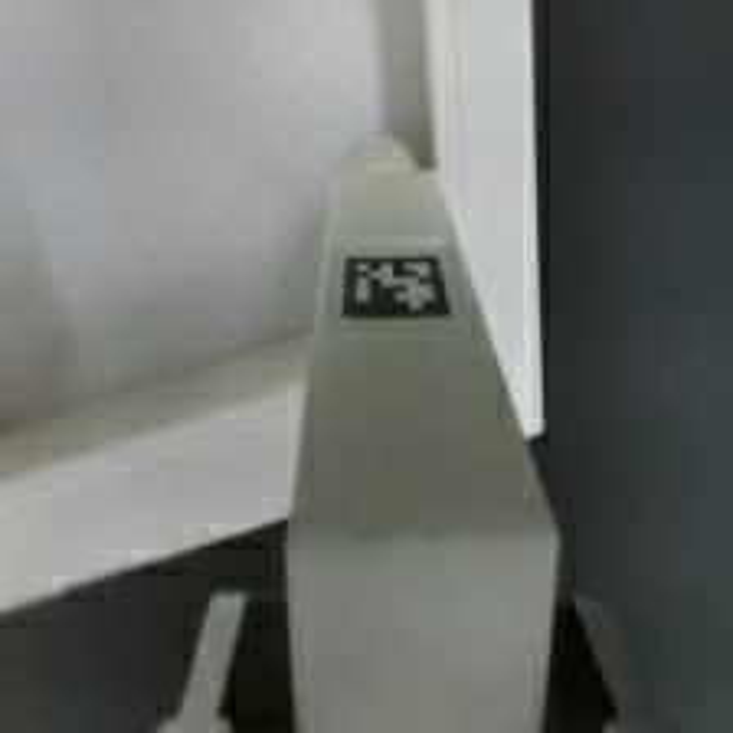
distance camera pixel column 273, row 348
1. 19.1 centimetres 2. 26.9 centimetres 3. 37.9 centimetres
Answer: 1
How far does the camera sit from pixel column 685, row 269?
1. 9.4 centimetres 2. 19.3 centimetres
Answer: 2
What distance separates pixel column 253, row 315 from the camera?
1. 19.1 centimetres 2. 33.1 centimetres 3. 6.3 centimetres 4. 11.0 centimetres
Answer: 1
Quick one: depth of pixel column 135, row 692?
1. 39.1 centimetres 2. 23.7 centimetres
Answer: 2
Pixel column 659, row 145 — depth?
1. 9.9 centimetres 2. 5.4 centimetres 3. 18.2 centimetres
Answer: 3
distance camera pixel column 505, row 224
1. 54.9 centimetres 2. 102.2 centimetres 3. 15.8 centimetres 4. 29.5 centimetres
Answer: 3
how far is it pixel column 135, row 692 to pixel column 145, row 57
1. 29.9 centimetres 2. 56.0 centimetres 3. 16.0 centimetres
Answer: 3
